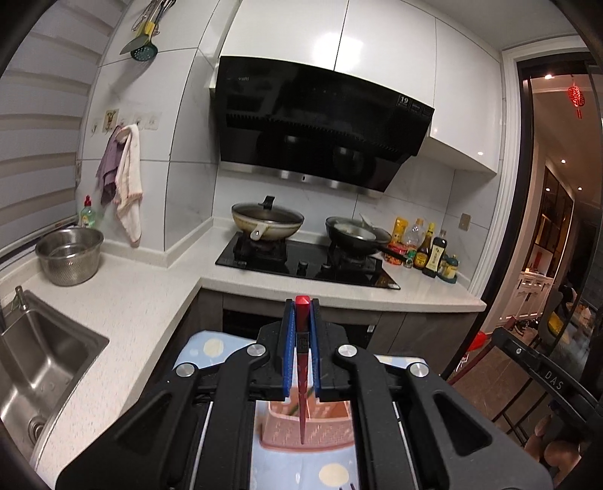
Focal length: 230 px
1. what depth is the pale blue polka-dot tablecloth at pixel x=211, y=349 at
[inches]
19.5 in.
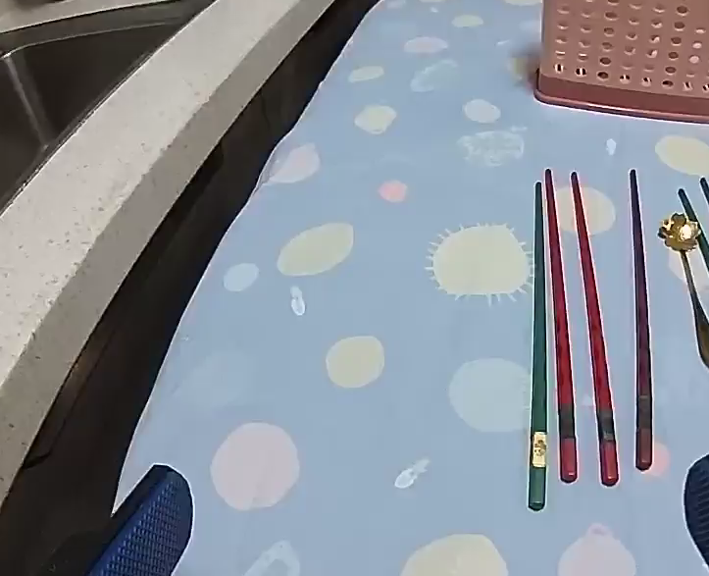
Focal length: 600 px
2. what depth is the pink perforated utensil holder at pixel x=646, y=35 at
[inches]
16.2 in.
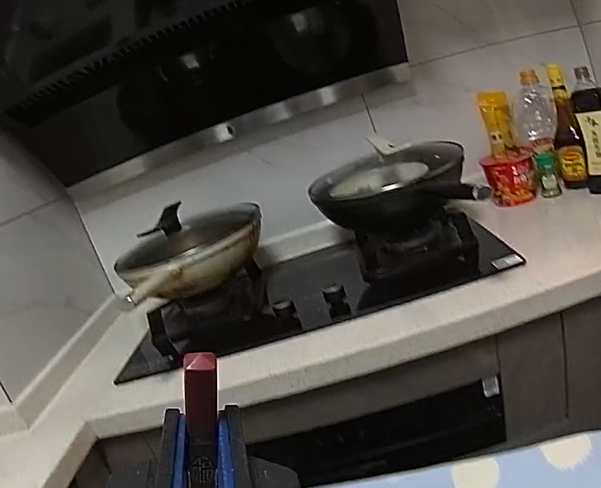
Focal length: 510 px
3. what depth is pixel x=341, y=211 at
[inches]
37.7 in.
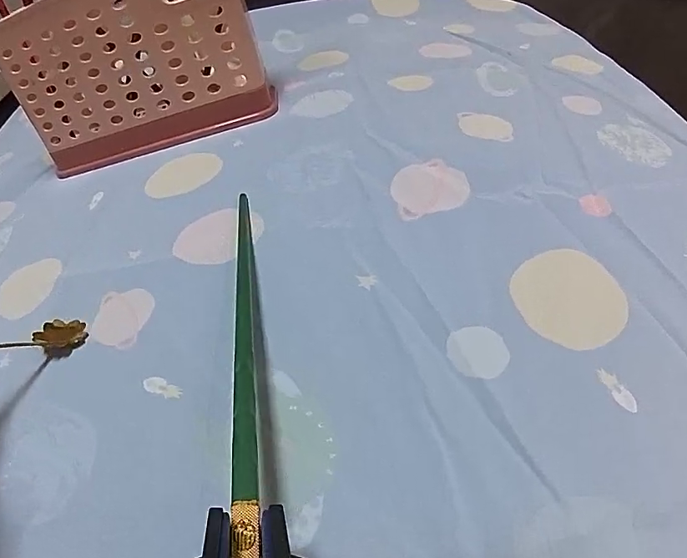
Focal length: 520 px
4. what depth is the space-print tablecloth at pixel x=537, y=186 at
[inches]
10.2 in.
